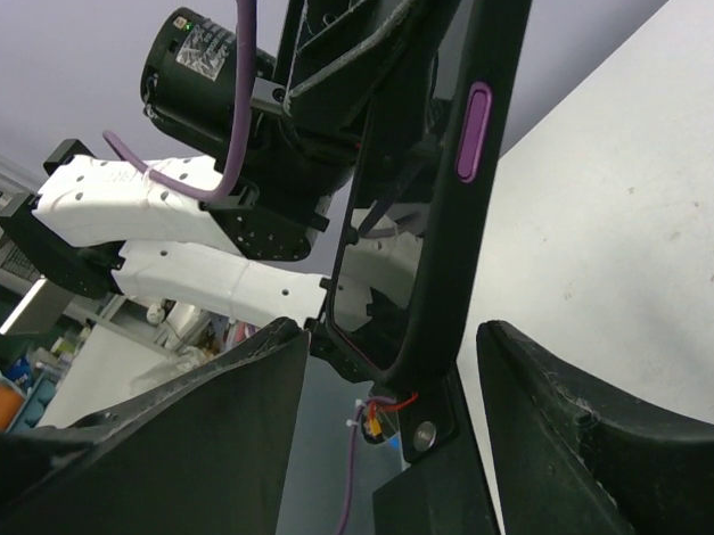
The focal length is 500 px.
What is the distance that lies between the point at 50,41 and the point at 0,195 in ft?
0.95

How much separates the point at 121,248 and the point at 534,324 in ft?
1.28

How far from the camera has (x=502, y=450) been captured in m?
0.12

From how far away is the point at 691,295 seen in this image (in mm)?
349

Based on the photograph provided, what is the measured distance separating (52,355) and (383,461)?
3.06 meters

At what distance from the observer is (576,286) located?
0.45m

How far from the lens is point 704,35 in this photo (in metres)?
0.48

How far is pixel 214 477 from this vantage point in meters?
0.08

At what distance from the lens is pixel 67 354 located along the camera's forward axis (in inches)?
117.73

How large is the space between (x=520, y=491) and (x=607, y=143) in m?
0.51

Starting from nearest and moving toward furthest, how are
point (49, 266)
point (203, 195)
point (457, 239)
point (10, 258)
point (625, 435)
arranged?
point (625, 435) < point (457, 239) < point (203, 195) < point (49, 266) < point (10, 258)

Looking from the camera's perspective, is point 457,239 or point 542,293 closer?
point 457,239

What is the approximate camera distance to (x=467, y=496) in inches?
16.38

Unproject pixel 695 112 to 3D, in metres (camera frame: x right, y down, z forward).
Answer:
(0.320, -0.148, 0.438)

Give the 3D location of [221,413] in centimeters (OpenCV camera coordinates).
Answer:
(-2.2, 2.4, 8.3)

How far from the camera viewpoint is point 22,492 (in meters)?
0.04

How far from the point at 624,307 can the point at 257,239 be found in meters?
0.30

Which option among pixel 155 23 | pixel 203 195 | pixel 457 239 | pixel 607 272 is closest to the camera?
pixel 457 239

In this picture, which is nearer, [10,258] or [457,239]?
[457,239]

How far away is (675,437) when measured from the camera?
53 mm

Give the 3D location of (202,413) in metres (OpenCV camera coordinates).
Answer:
(-0.024, 0.023, 0.079)

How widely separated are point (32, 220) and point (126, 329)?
280.8 centimetres

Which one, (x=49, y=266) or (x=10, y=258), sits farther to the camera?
(x=10, y=258)
